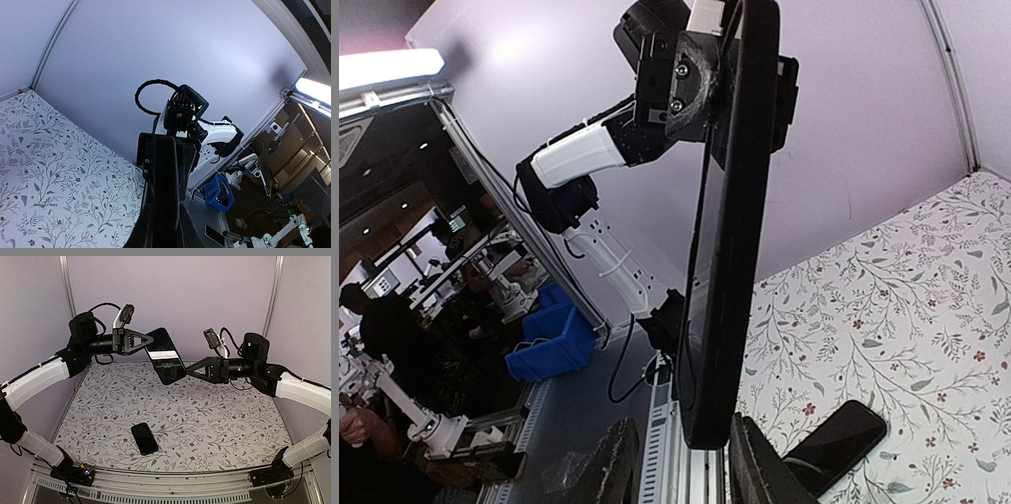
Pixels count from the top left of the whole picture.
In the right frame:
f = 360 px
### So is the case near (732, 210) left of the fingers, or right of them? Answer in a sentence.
Horizontally, the case near (732, 210) is offset from the gripper to the right.

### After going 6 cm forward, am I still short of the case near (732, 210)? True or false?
False

